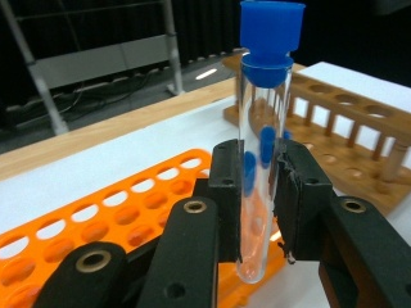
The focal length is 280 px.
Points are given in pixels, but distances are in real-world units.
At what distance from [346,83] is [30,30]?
70.88 inches

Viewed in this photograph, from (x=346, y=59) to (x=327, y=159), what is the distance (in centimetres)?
99.9

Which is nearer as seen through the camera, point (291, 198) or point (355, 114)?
point (291, 198)

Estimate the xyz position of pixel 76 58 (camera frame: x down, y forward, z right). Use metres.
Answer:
(-0.502, 1.526, -0.671)

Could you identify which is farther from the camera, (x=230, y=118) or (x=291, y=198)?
(x=230, y=118)

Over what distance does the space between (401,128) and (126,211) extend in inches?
8.47

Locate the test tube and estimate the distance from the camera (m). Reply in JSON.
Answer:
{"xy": [261, 159], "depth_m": 0.077}

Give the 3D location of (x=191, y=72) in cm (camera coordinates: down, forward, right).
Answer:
(-66.2, 228.4, -10.3)

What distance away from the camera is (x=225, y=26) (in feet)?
8.043

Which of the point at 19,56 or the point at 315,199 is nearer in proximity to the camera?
the point at 315,199

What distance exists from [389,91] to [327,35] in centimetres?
84.3

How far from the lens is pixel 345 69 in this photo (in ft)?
1.682

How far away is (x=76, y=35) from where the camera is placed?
1763 millimetres

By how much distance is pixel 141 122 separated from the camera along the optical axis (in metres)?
0.449

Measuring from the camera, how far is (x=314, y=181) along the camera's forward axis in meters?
0.072

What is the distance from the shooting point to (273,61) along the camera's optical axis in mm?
62

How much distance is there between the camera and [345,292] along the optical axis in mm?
61

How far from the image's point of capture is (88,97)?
1974 mm
